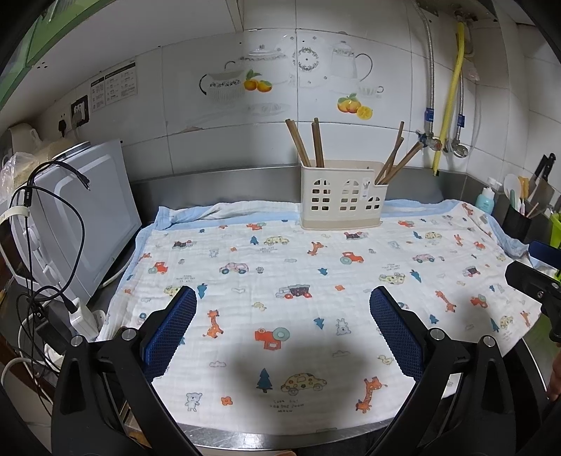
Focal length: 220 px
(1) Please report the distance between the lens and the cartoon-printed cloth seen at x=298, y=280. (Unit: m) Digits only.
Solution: 0.348
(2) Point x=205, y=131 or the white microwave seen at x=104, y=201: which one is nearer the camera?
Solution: white microwave seen at x=104, y=201
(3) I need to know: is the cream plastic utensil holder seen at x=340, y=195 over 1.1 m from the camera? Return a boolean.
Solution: false
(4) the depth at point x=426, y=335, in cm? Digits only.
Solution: 6.3
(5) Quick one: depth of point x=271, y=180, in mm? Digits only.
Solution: 522
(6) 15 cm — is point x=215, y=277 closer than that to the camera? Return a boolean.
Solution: false
